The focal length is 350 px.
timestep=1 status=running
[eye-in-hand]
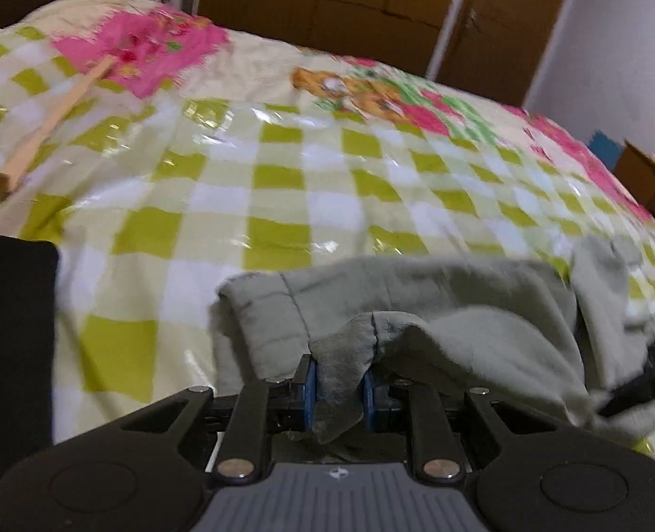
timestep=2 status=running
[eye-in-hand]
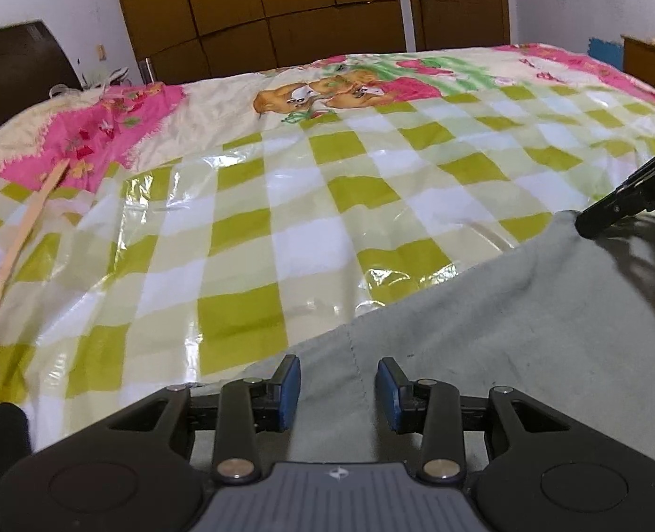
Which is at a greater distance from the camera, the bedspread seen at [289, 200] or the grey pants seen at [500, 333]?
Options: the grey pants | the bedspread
the bedspread
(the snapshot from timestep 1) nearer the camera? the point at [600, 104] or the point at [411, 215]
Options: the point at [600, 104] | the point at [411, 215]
the point at [411, 215]
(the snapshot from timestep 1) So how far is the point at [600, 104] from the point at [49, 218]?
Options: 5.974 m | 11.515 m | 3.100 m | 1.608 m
3.100 m
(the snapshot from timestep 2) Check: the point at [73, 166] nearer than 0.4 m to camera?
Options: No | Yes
No
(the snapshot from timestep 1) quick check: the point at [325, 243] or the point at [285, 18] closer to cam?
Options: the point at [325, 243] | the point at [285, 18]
the point at [325, 243]
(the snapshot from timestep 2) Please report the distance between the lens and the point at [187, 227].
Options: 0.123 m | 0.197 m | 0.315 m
0.315 m
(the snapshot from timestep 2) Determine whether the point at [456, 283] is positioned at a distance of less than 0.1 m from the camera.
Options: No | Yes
No
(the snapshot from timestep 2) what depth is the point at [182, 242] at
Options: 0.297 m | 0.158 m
0.297 m
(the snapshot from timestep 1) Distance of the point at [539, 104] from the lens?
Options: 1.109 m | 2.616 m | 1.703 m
2.616 m
